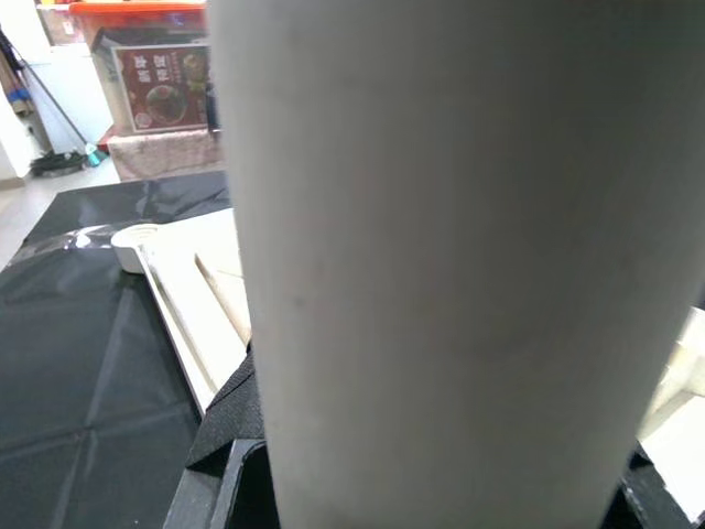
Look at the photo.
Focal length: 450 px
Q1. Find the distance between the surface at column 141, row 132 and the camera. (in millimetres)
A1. 1089 mm

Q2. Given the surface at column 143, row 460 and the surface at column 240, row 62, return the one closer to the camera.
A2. The surface at column 240, row 62

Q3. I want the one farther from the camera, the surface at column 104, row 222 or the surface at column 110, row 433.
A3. The surface at column 104, row 222

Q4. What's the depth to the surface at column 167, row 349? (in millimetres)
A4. 372 mm

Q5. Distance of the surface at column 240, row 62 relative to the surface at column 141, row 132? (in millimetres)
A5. 1200 mm

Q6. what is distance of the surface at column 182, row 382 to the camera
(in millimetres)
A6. 337 mm

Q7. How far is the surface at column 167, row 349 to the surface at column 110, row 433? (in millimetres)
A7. 85 mm

